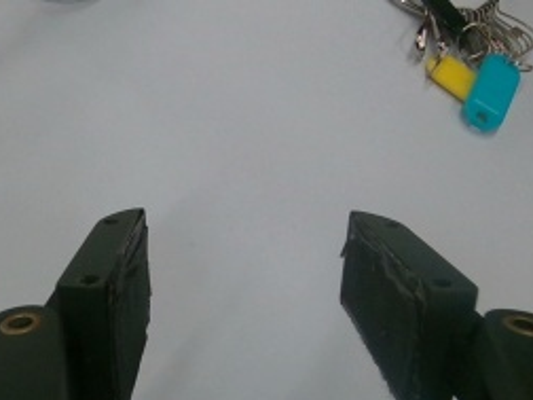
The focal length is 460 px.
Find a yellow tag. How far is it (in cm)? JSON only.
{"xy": [449, 70], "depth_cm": 23.7}
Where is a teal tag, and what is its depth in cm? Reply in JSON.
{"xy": [493, 92], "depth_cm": 23.0}
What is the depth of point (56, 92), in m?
0.20
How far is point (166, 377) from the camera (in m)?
0.17
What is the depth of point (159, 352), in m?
0.17
